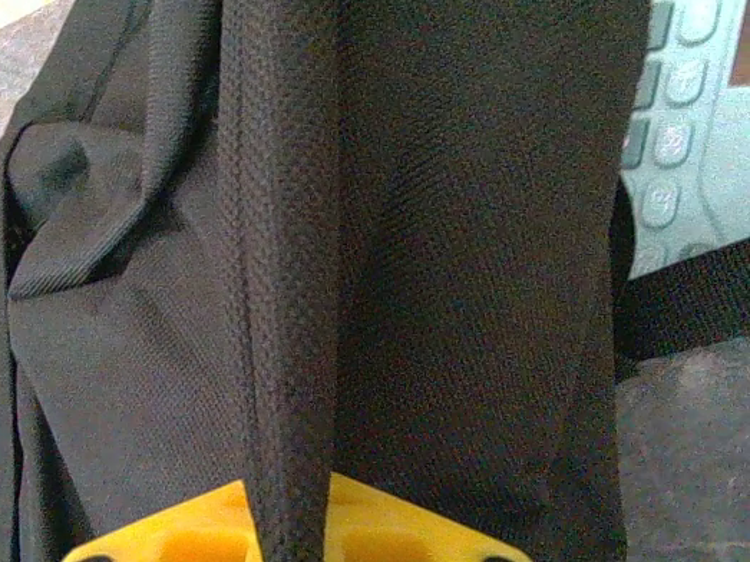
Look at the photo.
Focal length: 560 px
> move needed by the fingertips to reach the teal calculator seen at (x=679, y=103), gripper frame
Right by 15 cm, up by 4 cm, forward by 15 cm
